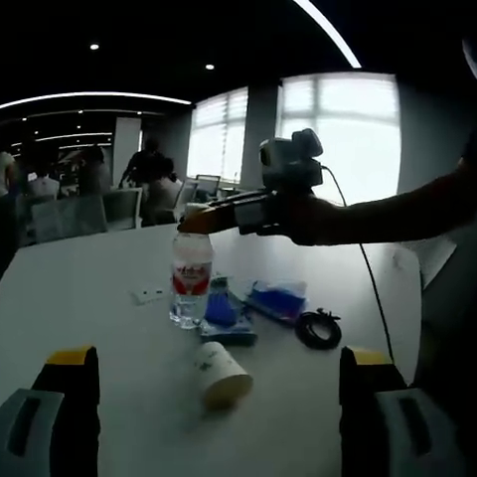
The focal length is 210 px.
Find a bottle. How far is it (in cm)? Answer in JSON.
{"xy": [192, 265], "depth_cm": 26.0}
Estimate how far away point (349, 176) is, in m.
1.896
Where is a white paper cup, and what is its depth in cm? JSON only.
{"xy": [225, 382], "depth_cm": 23.2}
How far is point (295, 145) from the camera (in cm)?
22.3
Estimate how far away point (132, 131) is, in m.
4.356
